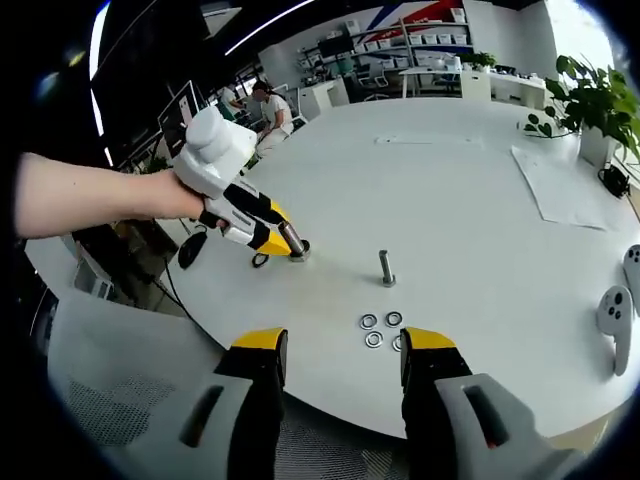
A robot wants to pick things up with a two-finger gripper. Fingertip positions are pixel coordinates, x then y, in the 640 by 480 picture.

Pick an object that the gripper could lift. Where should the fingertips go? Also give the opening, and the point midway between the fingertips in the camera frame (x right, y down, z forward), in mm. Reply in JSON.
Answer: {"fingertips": [[372, 270], [401, 267]], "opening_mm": 34, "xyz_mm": [56, 36, 235]}

